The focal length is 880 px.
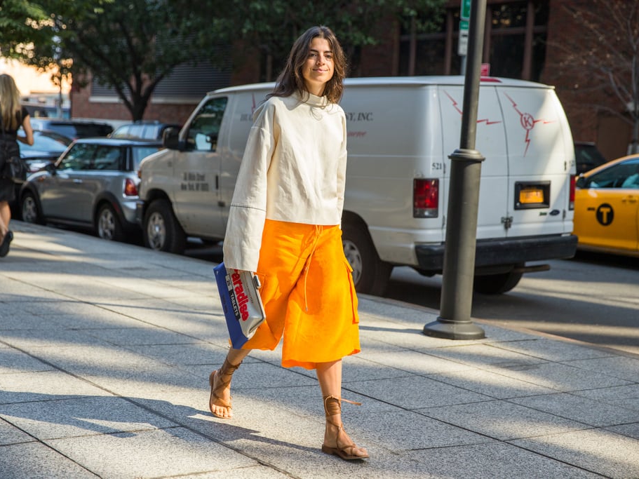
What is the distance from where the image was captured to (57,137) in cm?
1833

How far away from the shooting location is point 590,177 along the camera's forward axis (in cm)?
1250

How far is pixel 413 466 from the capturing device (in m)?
3.88

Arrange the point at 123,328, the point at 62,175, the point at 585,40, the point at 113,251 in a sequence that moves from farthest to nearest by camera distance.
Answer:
the point at 585,40 → the point at 62,175 → the point at 113,251 → the point at 123,328

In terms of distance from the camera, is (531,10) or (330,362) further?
(531,10)

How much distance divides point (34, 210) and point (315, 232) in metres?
11.8

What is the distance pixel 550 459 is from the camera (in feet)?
13.4

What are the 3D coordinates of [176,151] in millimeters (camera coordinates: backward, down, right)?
(-11112, -1106, -1804)

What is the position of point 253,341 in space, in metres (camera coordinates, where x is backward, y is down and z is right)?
(-4.07, 0.47, -0.30)

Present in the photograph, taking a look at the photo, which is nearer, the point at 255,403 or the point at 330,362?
the point at 330,362

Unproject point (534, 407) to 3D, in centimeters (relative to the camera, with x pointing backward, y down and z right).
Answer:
(-499, 95, 121)

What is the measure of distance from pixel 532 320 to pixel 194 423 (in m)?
4.94

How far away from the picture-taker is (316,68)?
3.93m

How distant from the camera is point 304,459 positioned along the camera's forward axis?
3.90 metres

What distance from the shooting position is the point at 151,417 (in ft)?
14.2

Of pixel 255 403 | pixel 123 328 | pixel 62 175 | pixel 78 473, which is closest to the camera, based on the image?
pixel 78 473

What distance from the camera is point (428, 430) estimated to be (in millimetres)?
4422

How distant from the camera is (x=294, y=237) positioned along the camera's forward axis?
399 cm

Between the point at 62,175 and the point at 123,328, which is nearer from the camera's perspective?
the point at 123,328

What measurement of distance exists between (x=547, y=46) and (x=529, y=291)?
14.5 m

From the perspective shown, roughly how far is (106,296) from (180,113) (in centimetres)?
2837

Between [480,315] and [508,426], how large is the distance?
409cm

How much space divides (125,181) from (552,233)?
632 cm
